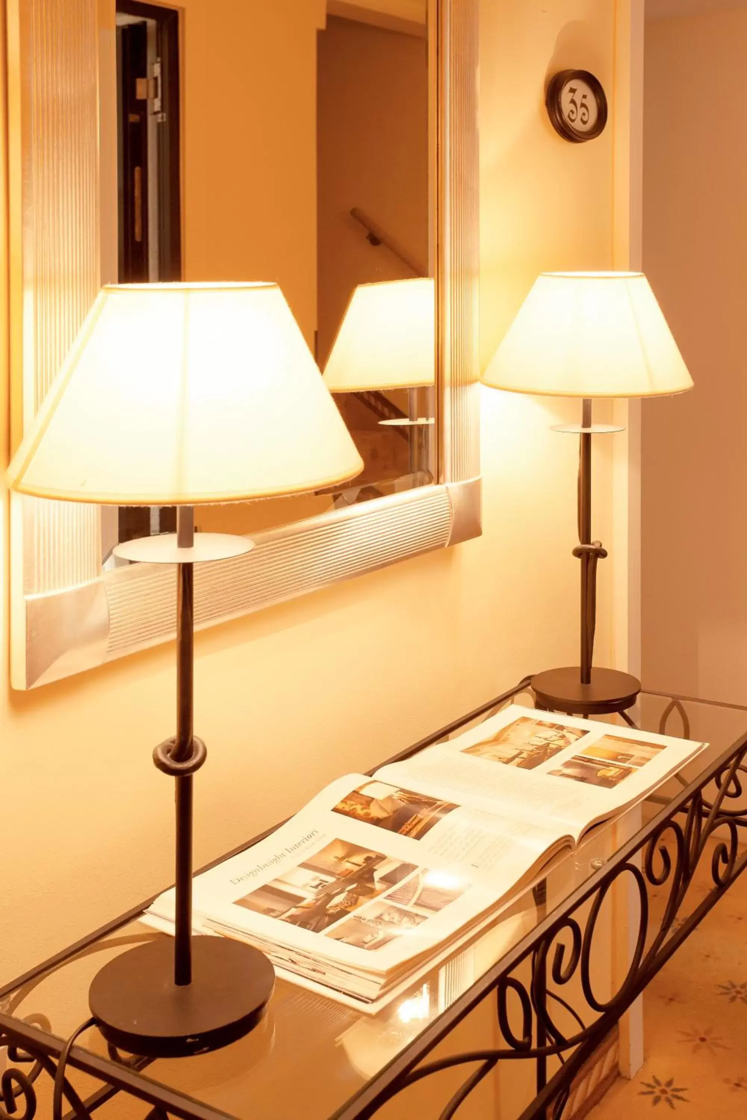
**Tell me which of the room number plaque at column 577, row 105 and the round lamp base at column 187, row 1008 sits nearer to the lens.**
the round lamp base

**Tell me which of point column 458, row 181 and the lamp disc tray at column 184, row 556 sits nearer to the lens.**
the lamp disc tray at column 184, row 556

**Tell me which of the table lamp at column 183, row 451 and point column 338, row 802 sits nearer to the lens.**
the table lamp at column 183, row 451

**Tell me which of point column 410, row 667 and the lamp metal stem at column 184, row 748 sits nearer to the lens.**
the lamp metal stem at column 184, row 748

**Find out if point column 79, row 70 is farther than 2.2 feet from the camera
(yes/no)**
yes

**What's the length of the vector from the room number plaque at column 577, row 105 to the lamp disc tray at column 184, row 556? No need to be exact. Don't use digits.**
four feet

